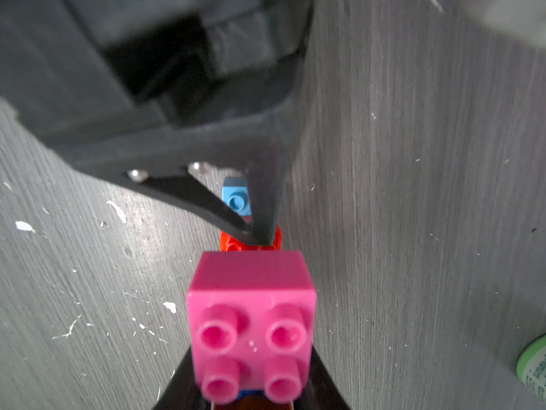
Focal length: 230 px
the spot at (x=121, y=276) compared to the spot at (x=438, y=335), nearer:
spot at (x=121, y=276)
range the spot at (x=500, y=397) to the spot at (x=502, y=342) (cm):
6.8
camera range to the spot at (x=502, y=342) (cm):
21.3
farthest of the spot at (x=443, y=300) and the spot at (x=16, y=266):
spot at (x=443, y=300)
